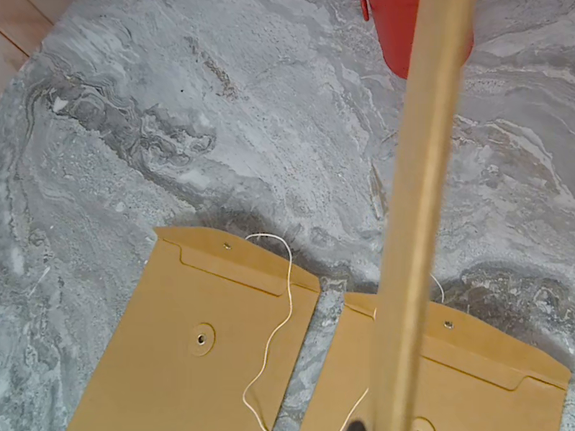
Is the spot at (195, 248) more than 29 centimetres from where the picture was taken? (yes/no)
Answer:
Yes.
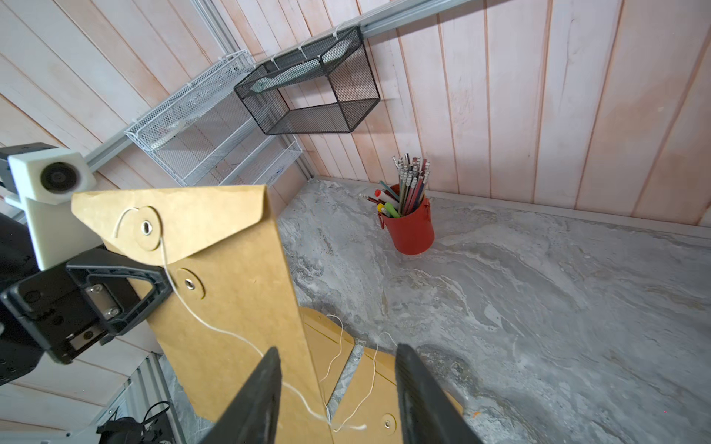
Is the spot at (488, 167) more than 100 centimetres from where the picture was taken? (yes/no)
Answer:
No.
